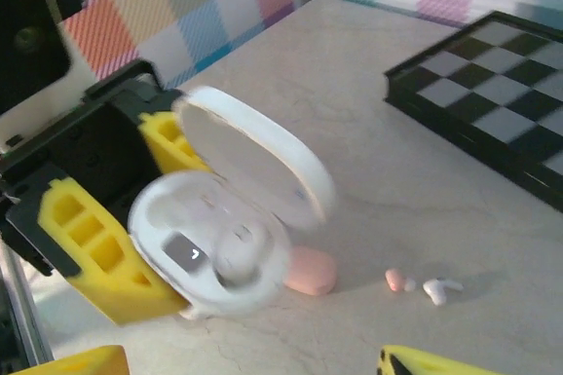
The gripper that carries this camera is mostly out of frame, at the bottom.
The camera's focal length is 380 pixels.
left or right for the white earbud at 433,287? Right.
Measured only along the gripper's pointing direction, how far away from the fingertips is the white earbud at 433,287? 20.7 cm.
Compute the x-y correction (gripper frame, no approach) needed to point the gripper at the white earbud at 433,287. Right 16.2 cm, then down 12.7 cm.
